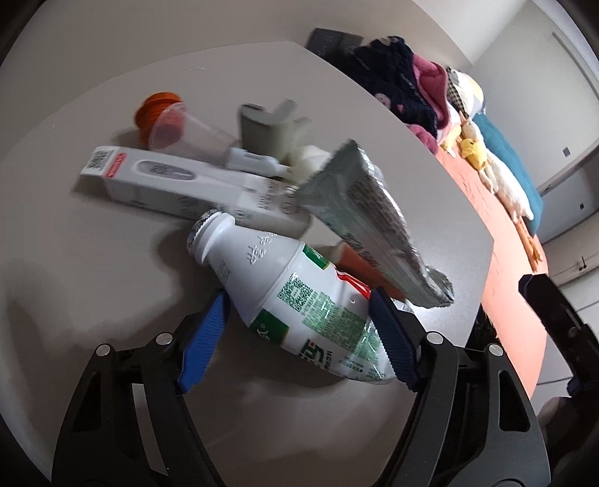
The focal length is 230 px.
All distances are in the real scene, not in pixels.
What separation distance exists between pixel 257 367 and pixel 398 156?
0.851 ft

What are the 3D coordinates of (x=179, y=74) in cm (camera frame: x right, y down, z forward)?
(-14.3, -19.3, 19.2)

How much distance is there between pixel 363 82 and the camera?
381 mm

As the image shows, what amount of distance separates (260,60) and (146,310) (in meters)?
0.327

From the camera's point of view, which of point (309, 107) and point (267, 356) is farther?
point (309, 107)

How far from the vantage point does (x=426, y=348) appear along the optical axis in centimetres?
6.8

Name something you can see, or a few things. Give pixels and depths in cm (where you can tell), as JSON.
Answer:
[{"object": "grey table", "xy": [94, 262]}, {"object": "orange lid", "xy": [157, 109], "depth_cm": 11.9}]

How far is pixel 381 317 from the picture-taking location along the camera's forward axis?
3.82 inches

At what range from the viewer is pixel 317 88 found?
25.6 cm

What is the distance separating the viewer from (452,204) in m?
0.254

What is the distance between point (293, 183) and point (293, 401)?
0.135m

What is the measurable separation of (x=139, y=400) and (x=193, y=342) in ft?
0.265

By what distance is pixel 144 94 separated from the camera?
0.166 metres

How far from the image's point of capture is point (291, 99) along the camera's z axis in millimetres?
227

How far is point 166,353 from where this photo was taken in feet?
0.206

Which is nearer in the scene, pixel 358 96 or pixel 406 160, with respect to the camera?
pixel 406 160

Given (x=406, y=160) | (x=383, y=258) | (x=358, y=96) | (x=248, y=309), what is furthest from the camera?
(x=358, y=96)

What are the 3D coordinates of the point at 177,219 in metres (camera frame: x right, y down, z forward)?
(-0.081, -0.012, 0.136)
